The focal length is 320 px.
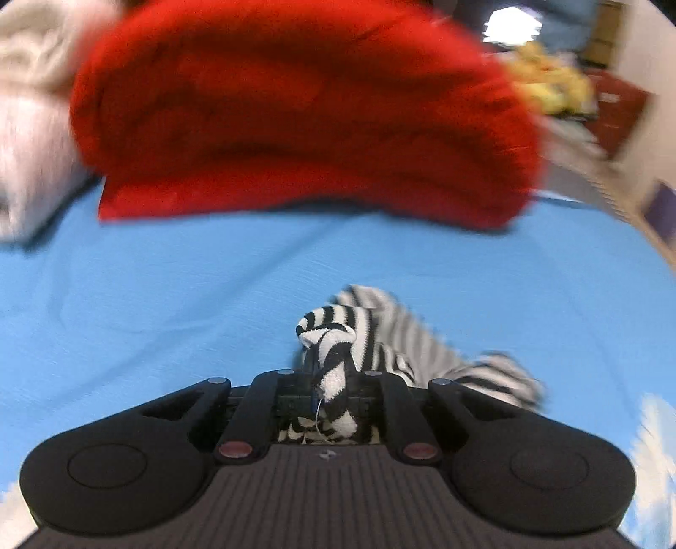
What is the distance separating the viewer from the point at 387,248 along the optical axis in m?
0.315

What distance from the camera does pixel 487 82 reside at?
0.195m

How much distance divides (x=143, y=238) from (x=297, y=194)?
0.157 m

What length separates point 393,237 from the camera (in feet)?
1.083

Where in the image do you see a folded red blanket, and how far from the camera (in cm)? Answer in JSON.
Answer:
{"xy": [296, 105], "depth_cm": 21.4}

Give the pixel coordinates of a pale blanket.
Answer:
(25, 127)

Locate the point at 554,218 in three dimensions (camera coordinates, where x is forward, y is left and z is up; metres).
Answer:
(0.471, -0.422, 0.122)

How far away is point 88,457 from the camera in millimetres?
45

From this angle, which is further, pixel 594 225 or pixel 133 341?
pixel 594 225

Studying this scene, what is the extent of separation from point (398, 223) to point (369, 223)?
0.119ft

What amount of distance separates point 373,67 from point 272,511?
0.248 metres

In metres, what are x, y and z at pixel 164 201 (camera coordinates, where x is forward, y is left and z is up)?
(0.268, 0.161, 0.080)

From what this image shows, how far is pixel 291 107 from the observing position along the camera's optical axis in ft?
0.707

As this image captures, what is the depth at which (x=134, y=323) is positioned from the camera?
0.662 ft

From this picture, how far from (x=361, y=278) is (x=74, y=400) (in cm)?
25.4

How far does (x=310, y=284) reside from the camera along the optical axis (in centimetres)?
26.2

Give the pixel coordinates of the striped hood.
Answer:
[333,338]

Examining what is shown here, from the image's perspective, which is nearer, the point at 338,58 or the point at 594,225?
the point at 338,58

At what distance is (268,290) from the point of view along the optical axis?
249 mm

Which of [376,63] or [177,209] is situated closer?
[376,63]
